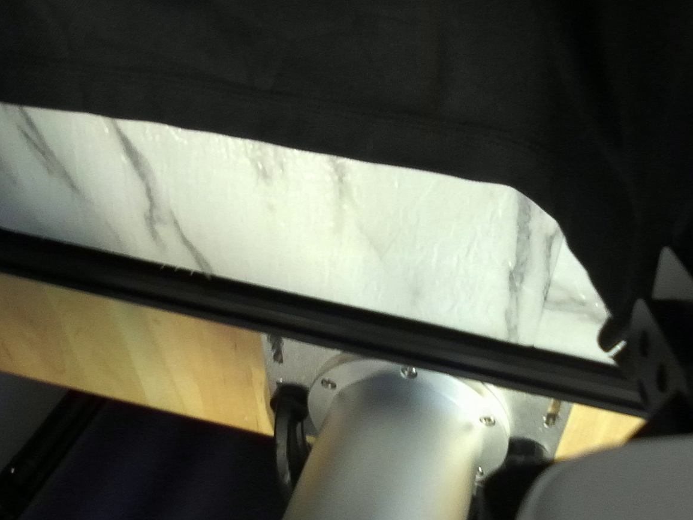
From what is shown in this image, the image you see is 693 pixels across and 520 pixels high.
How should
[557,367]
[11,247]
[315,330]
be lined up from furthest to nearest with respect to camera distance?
[11,247]
[315,330]
[557,367]

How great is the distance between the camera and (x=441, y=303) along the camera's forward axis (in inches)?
13.00

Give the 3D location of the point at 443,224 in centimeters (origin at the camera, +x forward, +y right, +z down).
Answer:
(29.7, 4.5, -1.7)

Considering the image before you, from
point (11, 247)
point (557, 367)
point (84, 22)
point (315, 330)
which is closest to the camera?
point (84, 22)

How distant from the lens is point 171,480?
708mm

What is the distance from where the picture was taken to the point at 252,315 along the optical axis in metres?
0.367

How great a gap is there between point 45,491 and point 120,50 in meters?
0.574

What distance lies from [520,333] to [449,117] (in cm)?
12.6

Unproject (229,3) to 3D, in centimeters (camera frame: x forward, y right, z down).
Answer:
(26.3, -4.4, -9.8)

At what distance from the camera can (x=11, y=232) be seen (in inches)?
15.91

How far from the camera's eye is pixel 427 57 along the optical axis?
24.8 centimetres

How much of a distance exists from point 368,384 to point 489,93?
0.620ft

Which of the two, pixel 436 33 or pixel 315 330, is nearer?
pixel 436 33

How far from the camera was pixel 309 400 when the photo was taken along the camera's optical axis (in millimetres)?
409

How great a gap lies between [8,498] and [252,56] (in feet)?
1.998

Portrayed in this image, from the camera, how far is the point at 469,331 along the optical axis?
0.337 metres

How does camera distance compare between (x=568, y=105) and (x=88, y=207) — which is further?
(x=88, y=207)

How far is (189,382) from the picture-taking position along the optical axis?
0.467m

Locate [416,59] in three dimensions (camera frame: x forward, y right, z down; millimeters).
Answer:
(249, 27, -76)

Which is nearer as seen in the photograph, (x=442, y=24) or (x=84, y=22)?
(x=442, y=24)

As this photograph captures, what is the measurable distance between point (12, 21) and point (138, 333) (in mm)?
209

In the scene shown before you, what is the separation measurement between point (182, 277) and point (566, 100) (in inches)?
9.25

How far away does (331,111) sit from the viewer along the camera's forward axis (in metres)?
0.277
